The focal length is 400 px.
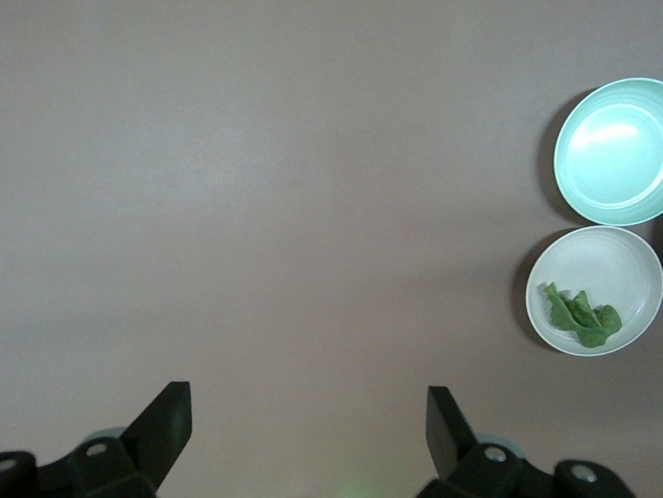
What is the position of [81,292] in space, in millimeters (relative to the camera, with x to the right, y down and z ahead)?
(-402, 61, 632)

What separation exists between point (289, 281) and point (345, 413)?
237 mm

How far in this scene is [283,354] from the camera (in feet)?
2.097

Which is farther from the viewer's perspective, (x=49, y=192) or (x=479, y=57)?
(x=49, y=192)

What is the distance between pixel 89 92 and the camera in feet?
1.896

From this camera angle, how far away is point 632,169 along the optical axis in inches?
22.28

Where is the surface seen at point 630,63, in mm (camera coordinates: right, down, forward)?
(408, -261, 550)

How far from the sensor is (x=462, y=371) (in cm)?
63.6

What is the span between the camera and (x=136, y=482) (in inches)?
3.61

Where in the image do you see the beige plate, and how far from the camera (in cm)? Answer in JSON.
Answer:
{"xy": [622, 266], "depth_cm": 59.0}

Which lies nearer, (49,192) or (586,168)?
(586,168)

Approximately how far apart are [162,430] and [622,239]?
657mm

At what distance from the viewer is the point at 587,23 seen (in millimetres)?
543

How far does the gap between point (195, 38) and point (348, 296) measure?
1.413 ft

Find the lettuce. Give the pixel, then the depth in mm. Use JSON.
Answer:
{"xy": [582, 316], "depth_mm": 580}

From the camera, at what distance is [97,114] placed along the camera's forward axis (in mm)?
583

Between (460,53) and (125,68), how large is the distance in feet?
1.557

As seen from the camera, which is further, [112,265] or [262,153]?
[112,265]

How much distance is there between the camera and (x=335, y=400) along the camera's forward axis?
650 millimetres
